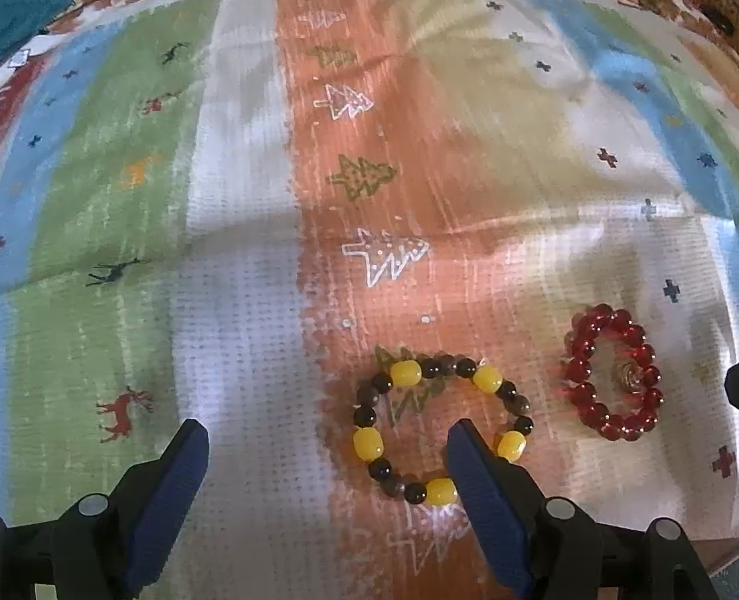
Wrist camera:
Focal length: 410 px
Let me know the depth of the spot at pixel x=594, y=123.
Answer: Roughly 27.6 cm.
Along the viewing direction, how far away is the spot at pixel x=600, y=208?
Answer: Roughly 22.8 cm.
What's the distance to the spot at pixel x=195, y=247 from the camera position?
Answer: Roughly 20.4 cm.
